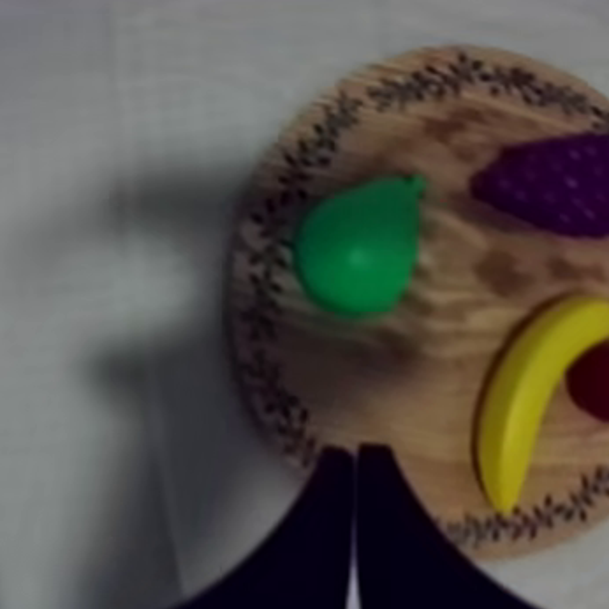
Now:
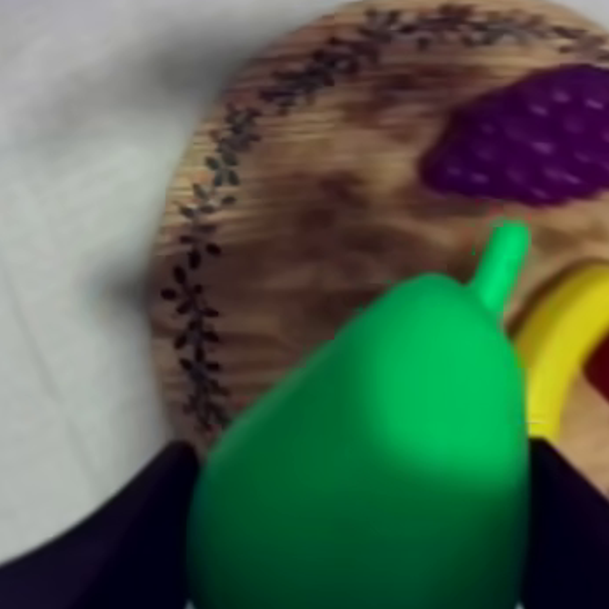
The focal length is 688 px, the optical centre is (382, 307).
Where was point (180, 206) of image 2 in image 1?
[285, 153]
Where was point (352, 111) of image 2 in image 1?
[431, 125]
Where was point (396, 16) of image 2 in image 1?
[479, 65]
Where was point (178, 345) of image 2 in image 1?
[252, 262]
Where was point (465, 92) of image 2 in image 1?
[516, 137]
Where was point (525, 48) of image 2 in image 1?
[568, 116]
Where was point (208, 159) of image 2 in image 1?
[316, 125]
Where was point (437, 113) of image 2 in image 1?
[493, 146]
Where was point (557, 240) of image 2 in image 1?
[565, 269]
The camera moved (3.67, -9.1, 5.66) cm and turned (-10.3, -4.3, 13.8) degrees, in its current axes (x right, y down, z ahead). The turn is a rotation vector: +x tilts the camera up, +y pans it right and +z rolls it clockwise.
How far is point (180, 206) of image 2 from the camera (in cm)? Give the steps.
Match in image 1: (285, 153)
Lens distortion: too large to triangulate
Depth by eye ≈ 29.5 cm
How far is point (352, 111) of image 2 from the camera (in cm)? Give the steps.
Match in image 1: (431, 125)
Lens distortion: too large to triangulate
Depth by eye ≈ 30.8 cm
